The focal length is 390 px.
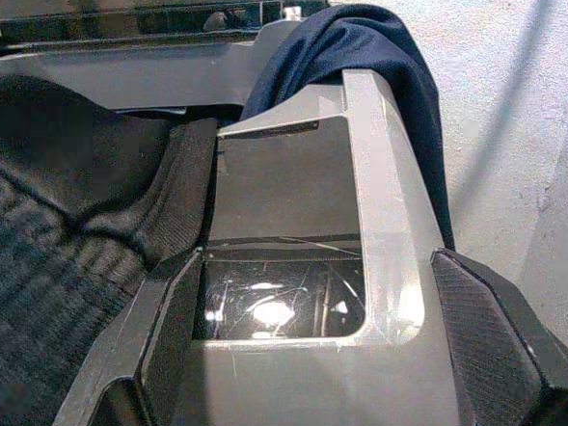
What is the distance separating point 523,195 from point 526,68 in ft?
0.536

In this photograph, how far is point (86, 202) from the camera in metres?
0.112

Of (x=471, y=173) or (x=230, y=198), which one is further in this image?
(x=471, y=173)

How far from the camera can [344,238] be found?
11.9cm

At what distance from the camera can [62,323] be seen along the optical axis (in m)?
0.092

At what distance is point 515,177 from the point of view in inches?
21.16

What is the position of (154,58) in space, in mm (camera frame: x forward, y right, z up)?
(383, -130, 155)

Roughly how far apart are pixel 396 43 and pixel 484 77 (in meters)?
0.344

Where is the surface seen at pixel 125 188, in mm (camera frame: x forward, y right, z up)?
(125, -52, 8)

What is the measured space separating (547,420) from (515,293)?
0.97 inches

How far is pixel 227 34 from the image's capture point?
0.370 m

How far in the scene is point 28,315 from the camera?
0.091 meters

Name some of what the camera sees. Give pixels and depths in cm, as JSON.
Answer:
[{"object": "glossy corner panel", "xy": [283, 306], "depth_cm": 10.6}]

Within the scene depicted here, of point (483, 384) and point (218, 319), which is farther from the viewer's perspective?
point (218, 319)

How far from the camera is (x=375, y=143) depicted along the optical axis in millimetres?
148

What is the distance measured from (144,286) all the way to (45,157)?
62mm

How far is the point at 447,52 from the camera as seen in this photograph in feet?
1.611

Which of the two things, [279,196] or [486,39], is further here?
[486,39]
